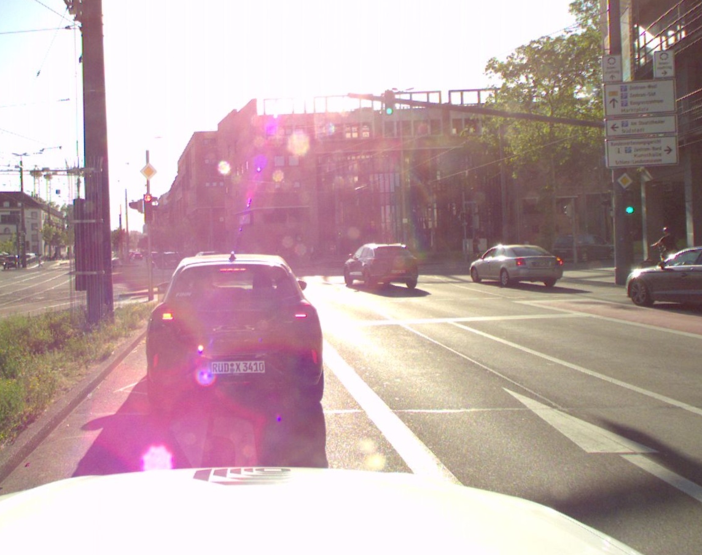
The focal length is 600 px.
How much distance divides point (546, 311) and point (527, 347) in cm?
499

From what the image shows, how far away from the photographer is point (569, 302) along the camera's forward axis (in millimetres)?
16219

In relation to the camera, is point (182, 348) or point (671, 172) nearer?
point (182, 348)

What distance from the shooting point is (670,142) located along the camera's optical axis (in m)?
22.2

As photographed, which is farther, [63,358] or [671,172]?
[671,172]

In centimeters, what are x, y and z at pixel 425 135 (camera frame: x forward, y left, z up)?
(7632, -841, 1749)

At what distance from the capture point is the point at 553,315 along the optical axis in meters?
13.2

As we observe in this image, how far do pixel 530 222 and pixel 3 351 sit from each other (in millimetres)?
76073

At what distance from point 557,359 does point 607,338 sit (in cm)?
219

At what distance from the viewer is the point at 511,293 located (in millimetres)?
19148

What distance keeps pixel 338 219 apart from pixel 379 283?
4674 centimetres

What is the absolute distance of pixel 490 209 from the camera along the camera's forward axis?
76535 millimetres

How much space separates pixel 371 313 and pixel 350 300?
3.24m

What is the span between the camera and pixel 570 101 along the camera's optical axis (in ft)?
153

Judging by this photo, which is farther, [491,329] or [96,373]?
[491,329]

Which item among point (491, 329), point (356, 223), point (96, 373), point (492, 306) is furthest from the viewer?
point (356, 223)

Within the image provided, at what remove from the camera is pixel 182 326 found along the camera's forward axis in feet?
17.9

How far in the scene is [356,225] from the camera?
74.0 meters

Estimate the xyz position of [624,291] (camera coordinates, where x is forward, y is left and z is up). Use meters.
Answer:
(19.91, -7.84, -0.33)

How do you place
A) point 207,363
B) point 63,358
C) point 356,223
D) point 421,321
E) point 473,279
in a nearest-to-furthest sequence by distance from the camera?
point 207,363 < point 63,358 < point 421,321 < point 473,279 < point 356,223

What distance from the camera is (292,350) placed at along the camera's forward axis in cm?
543

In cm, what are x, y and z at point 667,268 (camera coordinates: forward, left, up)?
(1473, -667, 25)

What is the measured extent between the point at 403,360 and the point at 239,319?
130 inches
